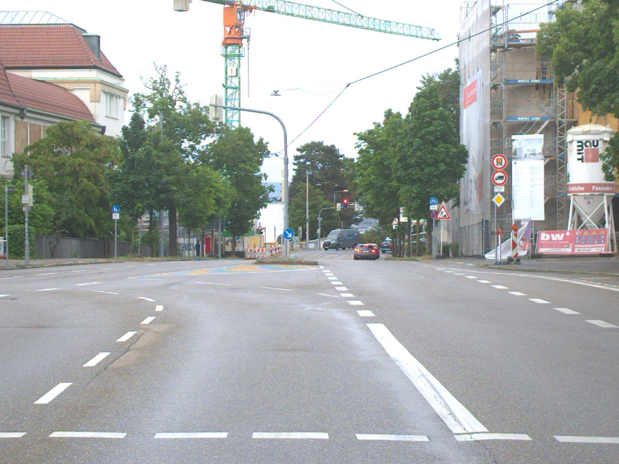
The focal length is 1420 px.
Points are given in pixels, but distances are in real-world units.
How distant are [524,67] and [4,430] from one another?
228 ft

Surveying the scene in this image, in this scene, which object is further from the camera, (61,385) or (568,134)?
(568,134)

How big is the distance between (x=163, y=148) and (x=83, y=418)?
67.9m

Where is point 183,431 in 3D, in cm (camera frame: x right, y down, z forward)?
(-89, 140, 1005)

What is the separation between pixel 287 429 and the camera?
10193mm

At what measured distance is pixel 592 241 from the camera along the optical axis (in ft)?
230

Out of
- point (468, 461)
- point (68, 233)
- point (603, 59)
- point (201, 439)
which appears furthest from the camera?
point (68, 233)

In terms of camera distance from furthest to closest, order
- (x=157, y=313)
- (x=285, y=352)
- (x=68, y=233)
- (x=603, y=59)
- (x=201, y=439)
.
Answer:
(x=68, y=233)
(x=603, y=59)
(x=157, y=313)
(x=285, y=352)
(x=201, y=439)

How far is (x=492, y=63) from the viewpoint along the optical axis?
79679 millimetres

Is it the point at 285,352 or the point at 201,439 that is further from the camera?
the point at 285,352

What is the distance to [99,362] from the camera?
15.1 meters

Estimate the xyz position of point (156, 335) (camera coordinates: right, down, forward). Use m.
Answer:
(-1.98, 1.34, 18.39)

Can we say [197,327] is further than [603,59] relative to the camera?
No

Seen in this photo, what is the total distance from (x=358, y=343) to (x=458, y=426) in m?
6.92

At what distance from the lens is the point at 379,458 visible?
9.01 m

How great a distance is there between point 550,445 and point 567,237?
6216 cm

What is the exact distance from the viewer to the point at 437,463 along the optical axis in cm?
887

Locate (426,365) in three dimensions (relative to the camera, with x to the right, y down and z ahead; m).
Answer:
(1.21, 1.38, 14.78)

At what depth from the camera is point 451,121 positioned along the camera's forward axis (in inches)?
2978

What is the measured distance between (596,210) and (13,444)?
63858 mm

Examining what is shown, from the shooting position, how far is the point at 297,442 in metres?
9.66

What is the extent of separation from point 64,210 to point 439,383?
56.5 m

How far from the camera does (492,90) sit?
78.7m
